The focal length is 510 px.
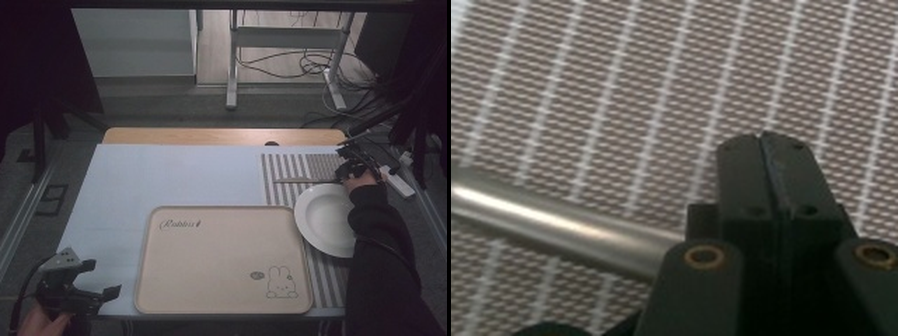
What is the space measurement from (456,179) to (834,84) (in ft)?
0.292

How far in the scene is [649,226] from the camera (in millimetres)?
113

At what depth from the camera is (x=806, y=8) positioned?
12.1 cm

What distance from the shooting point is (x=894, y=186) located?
0.378 ft

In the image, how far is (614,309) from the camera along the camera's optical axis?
0.365 feet

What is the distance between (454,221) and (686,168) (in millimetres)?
52

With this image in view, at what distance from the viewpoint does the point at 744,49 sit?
4.70 inches

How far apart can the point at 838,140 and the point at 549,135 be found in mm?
67

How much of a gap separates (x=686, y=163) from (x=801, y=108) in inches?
1.21

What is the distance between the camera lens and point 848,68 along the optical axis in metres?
0.119

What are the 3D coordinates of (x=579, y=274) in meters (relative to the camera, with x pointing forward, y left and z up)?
(0.112, 0.020, -0.023)

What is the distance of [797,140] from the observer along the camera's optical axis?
0.356 feet

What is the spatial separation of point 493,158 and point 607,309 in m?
0.042

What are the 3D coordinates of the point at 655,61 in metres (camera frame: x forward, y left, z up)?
(0.119, 0.004, 0.025)

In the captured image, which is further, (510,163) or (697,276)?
(510,163)

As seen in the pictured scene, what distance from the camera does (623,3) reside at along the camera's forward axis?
12.1 cm

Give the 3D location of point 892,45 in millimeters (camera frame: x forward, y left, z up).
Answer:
(120, -54, 30)

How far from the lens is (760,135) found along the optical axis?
116 mm

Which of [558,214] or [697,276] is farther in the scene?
[558,214]
